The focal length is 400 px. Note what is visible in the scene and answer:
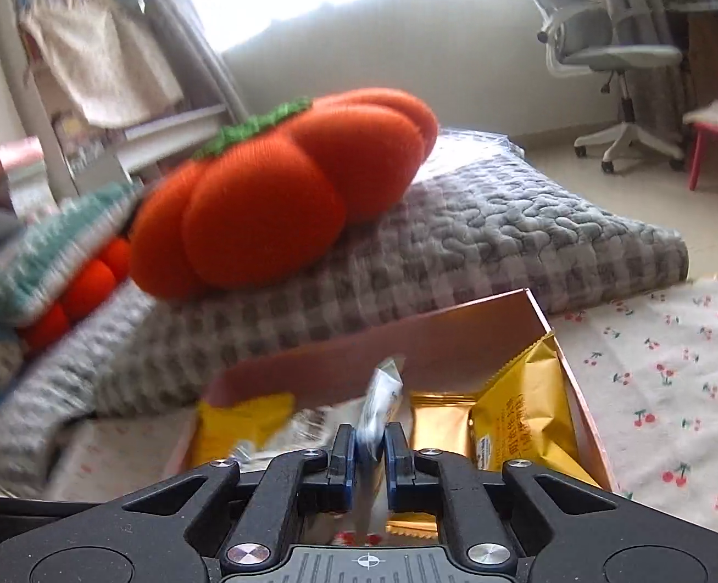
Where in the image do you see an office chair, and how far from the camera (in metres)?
[616,61], 1.101 metres

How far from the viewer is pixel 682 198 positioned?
99.9 centimetres

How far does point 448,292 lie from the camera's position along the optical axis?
1.017 ft

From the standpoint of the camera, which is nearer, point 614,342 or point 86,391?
point 614,342

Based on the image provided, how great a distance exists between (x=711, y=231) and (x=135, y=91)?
225.7 cm

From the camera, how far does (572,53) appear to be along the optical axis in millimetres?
1264

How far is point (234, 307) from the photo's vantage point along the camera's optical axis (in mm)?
362

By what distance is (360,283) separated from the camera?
331 mm

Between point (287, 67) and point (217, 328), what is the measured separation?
1.939 meters

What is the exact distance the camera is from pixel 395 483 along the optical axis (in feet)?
0.284

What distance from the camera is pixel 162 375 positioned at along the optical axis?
358 millimetres

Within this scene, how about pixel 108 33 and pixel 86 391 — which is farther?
pixel 108 33

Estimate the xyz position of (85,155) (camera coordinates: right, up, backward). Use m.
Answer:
(-1.042, 0.550, -1.258)

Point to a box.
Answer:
[456,351]

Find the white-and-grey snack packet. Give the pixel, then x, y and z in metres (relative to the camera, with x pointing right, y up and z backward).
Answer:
(383, 396), at (0.008, -0.036, -0.139)

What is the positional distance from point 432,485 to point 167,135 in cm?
163.2

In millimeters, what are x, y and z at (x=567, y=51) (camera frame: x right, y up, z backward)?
(802, 975, -1264)

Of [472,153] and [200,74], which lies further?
[200,74]

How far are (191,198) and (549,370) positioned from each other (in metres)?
0.312

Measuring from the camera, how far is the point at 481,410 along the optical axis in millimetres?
202
